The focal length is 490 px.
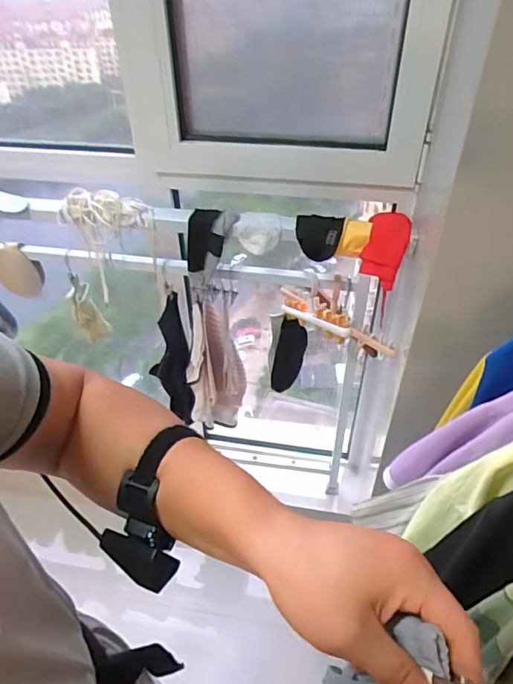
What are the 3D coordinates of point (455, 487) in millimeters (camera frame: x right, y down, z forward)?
(207, 151, 505)

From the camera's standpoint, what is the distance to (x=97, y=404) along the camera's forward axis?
424 mm

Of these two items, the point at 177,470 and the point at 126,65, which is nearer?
the point at 177,470

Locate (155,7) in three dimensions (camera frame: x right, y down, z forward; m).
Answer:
(-0.181, -0.600, 0.872)

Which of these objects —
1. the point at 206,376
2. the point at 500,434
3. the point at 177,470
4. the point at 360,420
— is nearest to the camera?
the point at 177,470

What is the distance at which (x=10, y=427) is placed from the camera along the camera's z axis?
363 mm

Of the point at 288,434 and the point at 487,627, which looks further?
the point at 288,434

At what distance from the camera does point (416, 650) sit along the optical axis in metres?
0.287

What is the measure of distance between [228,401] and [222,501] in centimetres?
100.0

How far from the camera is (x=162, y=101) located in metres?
0.978

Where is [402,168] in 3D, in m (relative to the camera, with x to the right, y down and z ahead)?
(0.284, -0.338, 0.947)

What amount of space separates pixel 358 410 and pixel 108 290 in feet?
2.975

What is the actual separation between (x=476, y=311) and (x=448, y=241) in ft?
0.464

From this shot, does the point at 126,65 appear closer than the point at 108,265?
Yes

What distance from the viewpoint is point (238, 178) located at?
1.036 m

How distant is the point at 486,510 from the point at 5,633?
0.396 m

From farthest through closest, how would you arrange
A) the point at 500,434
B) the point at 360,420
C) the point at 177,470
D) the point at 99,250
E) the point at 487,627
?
the point at 360,420 → the point at 99,250 → the point at 500,434 → the point at 487,627 → the point at 177,470

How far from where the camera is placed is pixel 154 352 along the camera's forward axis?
4.209 ft

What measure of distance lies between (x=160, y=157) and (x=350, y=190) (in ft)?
1.347

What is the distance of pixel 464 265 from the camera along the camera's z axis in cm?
78.8

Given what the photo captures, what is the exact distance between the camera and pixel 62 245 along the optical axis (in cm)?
111.8

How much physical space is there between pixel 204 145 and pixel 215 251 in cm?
22.2

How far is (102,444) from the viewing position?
40.9 cm
